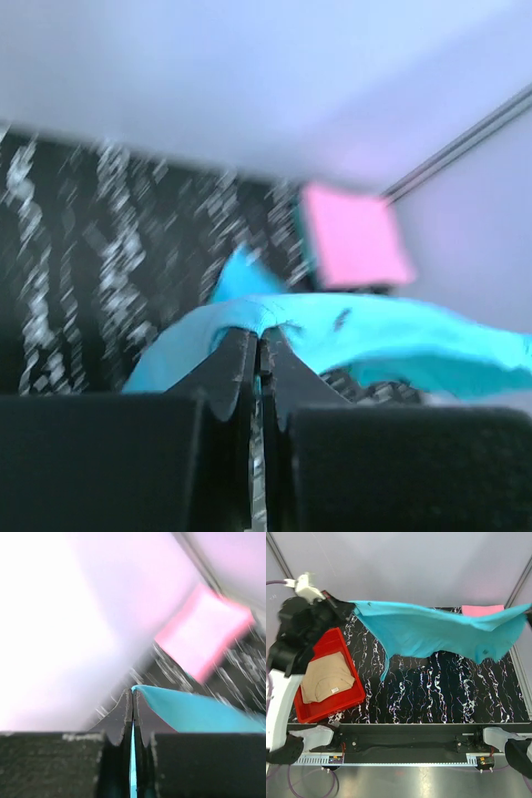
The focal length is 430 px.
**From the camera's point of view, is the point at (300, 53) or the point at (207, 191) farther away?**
Looks like the point at (207, 191).

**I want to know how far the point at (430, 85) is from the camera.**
It's roughly 29.0 inches from the lens.

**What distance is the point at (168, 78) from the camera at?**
Around 24.1 inches.

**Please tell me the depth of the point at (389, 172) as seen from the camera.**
I'd say 38.5 inches.

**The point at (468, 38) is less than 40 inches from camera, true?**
yes

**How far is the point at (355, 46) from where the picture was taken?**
Approximately 24.7 inches.

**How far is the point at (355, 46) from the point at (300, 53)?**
Roughly 3.3 inches in a straight line.

